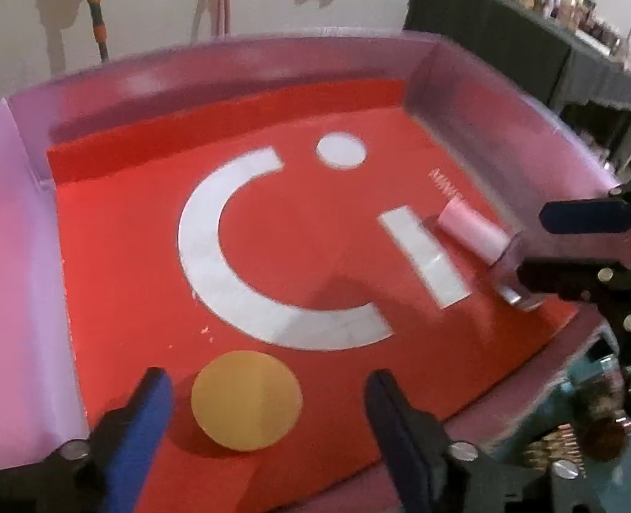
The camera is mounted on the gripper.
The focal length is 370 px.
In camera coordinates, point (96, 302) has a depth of 0.149 m.
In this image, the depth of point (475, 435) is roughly 0.112 m.
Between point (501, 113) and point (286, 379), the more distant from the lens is point (501, 113).
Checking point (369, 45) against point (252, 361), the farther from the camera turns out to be point (369, 45).
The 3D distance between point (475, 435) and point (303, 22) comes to 1.336 m.
